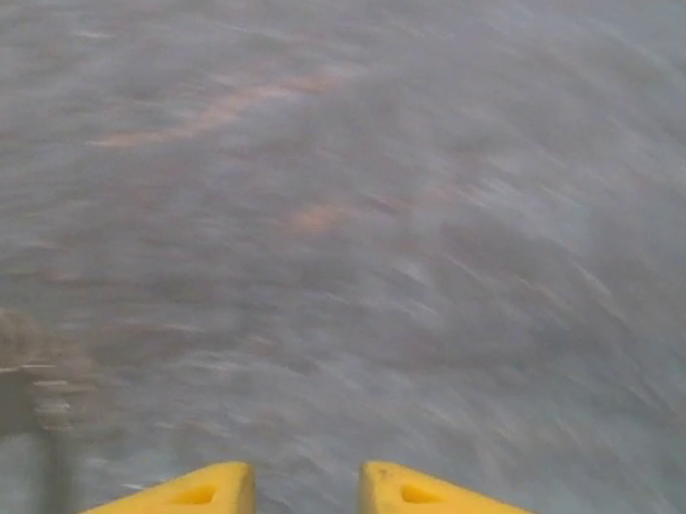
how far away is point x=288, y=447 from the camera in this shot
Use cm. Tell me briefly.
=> Roughly 29.3 centimeters.
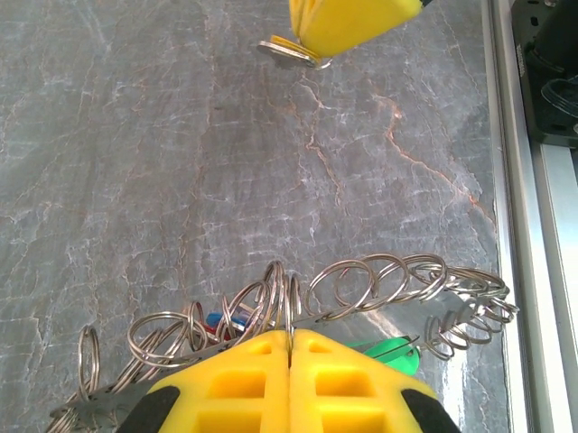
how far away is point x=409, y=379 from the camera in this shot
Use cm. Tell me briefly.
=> Roughly 6.7 centimeters.
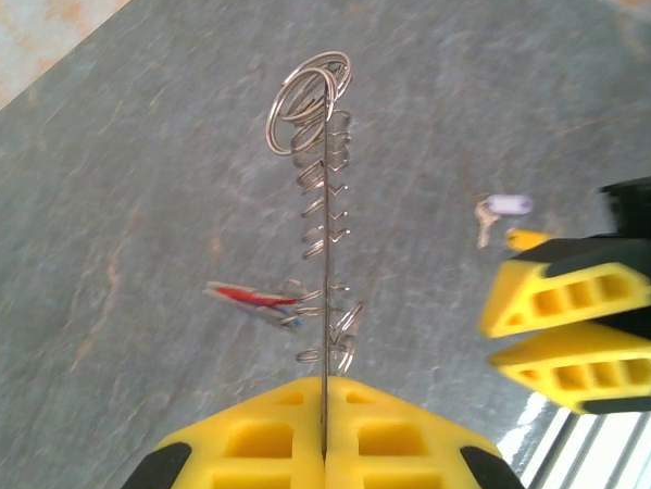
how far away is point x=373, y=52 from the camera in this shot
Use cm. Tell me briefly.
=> Roughly 53.6 centimeters.
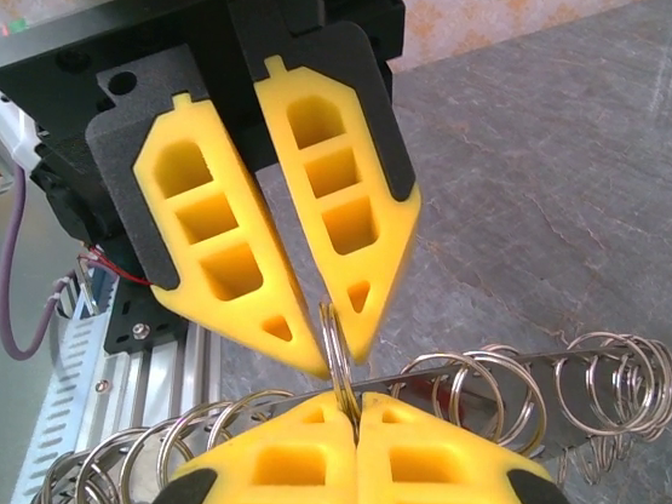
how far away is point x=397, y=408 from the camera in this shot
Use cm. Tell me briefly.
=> Roughly 8.3 centimeters.
